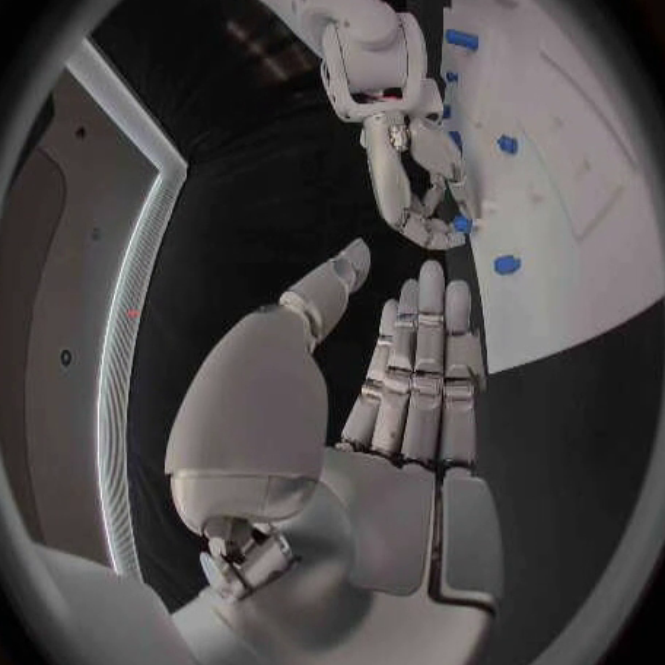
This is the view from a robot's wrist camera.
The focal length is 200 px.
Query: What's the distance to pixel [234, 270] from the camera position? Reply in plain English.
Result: It's roughly 80.3 cm from the lens.
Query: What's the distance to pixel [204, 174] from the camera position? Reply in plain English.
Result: It's roughly 112.3 cm from the lens.
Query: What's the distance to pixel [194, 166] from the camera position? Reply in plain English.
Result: It's roughly 121.6 cm from the lens.
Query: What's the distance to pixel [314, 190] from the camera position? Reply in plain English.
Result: It's roughly 81.1 cm from the lens.
